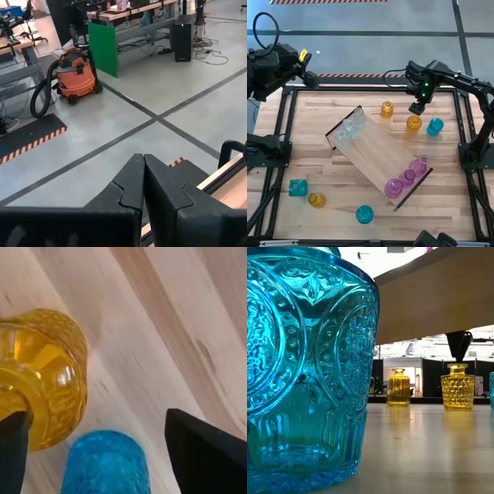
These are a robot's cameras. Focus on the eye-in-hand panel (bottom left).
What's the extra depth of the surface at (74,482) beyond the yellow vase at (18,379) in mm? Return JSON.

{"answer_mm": 75}

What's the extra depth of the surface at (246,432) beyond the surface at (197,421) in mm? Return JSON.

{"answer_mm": 147}

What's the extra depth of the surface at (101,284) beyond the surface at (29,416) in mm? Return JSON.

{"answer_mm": 77}

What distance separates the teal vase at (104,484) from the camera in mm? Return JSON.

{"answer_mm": 190}

